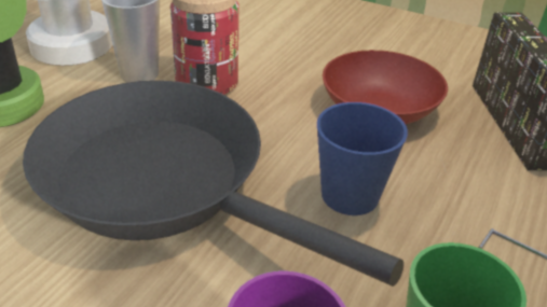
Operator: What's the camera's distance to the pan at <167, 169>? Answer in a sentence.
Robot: I'd estimate 61.7 centimeters.
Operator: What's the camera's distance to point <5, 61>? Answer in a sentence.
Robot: I'd estimate 64.7 centimeters.
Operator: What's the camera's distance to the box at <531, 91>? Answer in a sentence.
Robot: I'd estimate 63.6 centimeters.
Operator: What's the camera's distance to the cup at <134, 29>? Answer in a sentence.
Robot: I'd estimate 69.8 centimeters.
